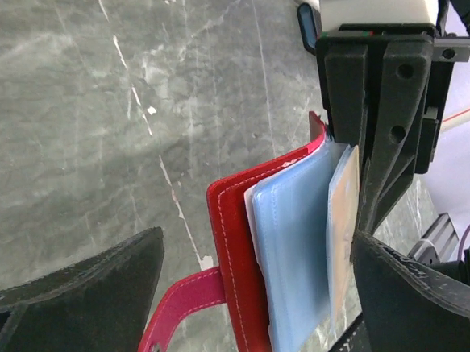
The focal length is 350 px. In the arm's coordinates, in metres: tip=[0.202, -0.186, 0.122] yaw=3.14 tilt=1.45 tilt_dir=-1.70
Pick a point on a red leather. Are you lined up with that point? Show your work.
Red leather: pixel (194, 294)
Going straight down, the gripper lands at: (256, 236)
Error right in the picture: about -0.011 m
Error up in the picture: about -0.023 m
Picture right, in the arm's axes = (cos(yaw), sin(yaw)) = (cos(3.14), sin(3.14)) = (-1.000, 0.002)
Picture up, in the arm's axes = (-sin(yaw), cos(yaw)) = (-0.002, -1.000)
Move = error right * picture right + error up * picture up = -0.011 * (-1.000, 0.002) + (-0.023) * (-0.002, -1.000) = (0.011, 0.023) m
Target = tip + move = (0.202, -0.186) + (0.011, 0.023) = (0.213, -0.163) m
Distance to move = sqrt(0.011^2 + 0.023^2) = 0.025 m
Lined up (within 0.02 m)? 0.025 >= 0.02, so no
